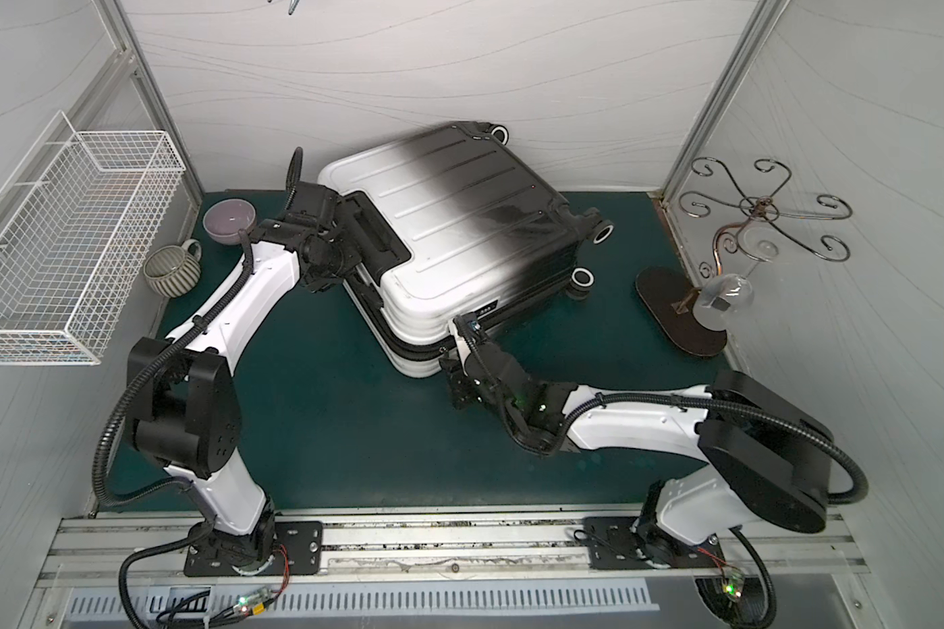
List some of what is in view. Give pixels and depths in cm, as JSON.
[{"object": "metal scroll glass stand", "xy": [662, 294], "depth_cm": 106.7}]
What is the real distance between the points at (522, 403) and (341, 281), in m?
0.335
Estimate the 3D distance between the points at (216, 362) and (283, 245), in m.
0.190
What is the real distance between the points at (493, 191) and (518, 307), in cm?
22.0
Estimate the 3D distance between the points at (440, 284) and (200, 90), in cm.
68.0
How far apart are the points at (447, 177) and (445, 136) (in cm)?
13.5
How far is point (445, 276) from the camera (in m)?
0.796
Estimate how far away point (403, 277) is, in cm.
79.5
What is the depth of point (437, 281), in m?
0.791
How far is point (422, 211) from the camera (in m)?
0.888
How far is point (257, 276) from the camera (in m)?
0.564
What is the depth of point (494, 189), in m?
0.933
